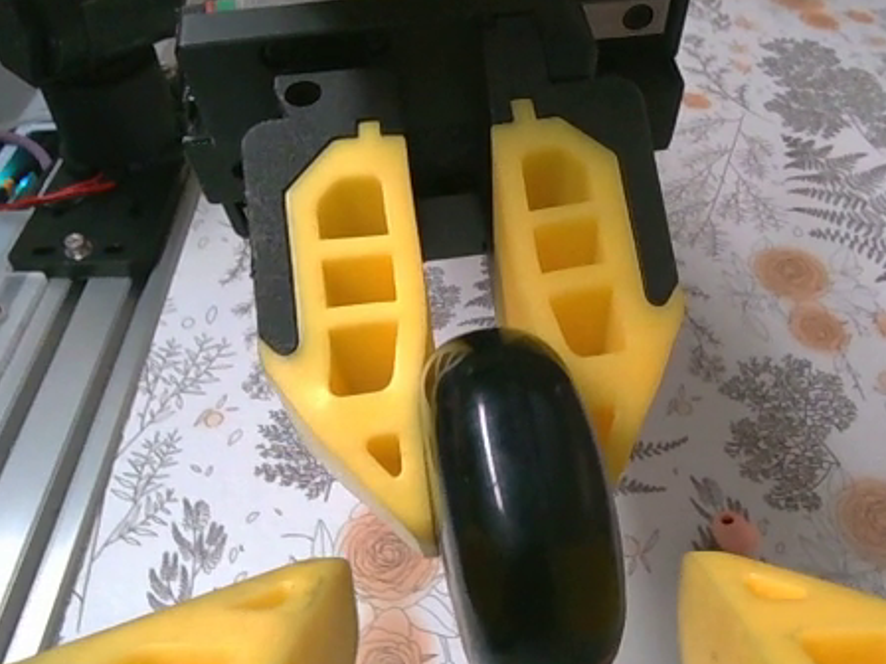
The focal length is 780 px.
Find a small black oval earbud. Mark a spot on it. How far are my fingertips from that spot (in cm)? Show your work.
Where the fingertips would meet: at (517, 591), depth ≈ 9.3 cm
Small black oval earbud: at (523, 495), depth ≈ 9.1 cm
Forward = object depth - fingertip depth = 9.1 - 9.3 = -0.2 cm
Right of the fingertips ≈ 0.1 cm
Down from the fingertips ≈ -1.2 cm
Distance = √(forward² + right² + down²) = √((-0.2)² + 0.1² + (-1.2)²) = 1.2 cm
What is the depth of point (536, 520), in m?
0.090
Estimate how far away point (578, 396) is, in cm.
10.3
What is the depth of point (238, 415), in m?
0.331
